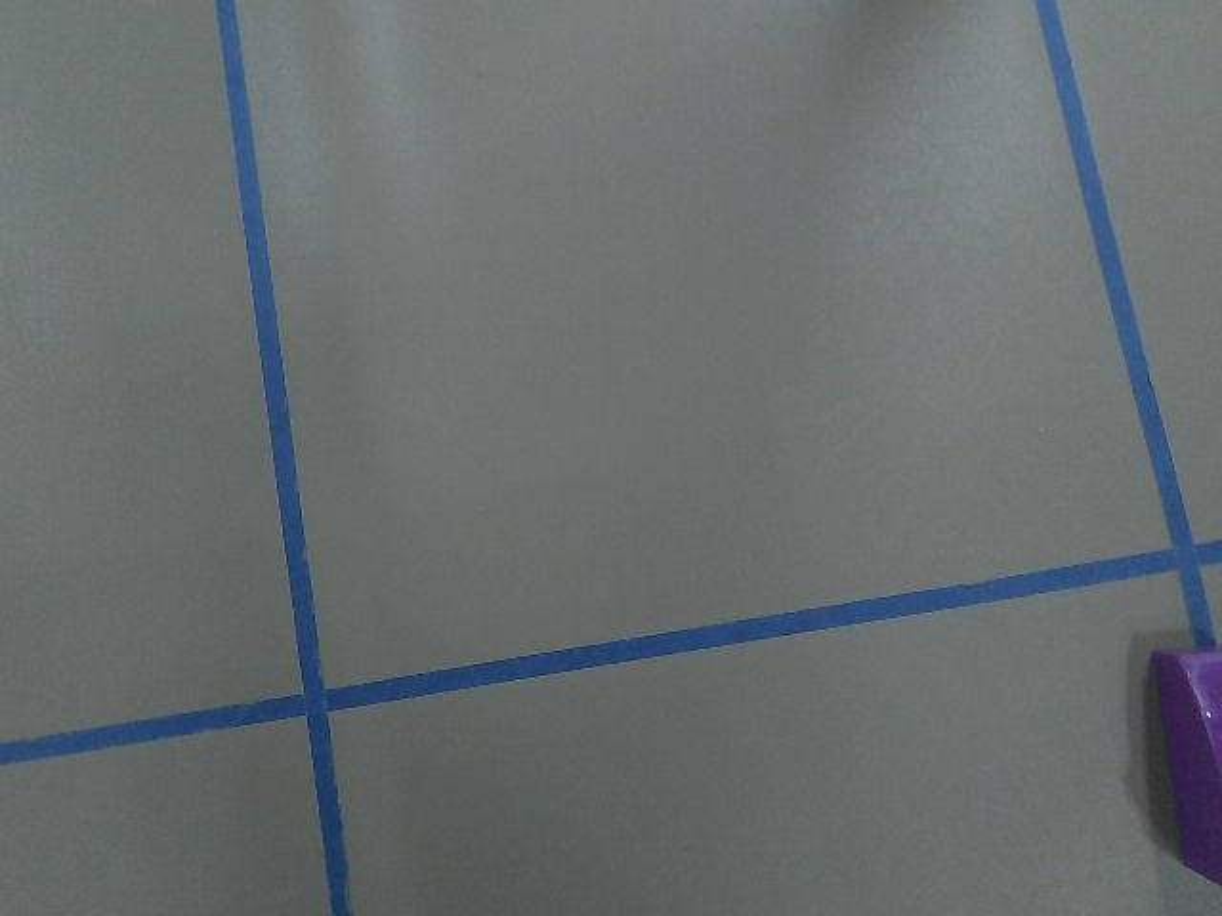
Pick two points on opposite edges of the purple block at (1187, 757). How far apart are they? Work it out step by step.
Actual size ≈ 9.5 cm
Edge pixels: (1187, 651), (1187, 863)
Apparent size = 863 - 651 = 212 px
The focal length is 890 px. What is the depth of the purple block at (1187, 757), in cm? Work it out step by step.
Depth = focal length * actual size / apparent size = 890 * 9.5 / 212 = 39.9 cm
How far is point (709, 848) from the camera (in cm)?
39.5
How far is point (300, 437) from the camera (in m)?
0.419
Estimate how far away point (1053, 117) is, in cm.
42.5
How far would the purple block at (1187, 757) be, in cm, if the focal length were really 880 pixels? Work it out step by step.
Depth = focal length * actual size / apparent size = 880 * 9.5 / 212 = 39.4 cm
